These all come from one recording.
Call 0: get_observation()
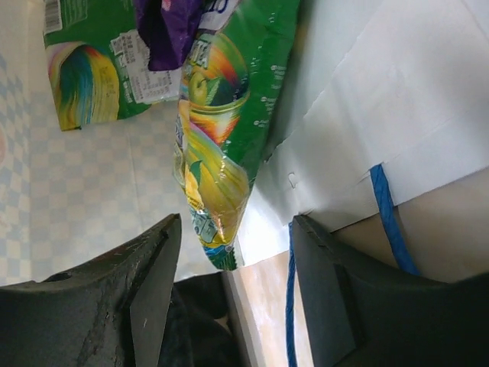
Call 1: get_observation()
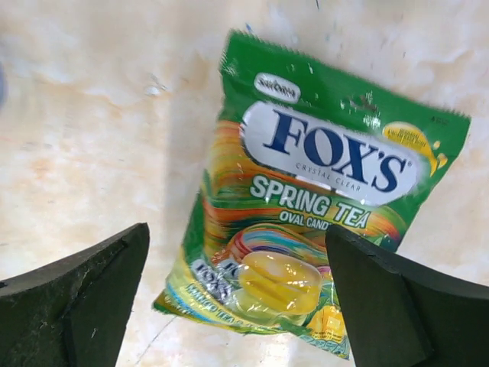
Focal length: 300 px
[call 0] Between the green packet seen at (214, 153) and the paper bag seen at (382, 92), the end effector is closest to the green packet.
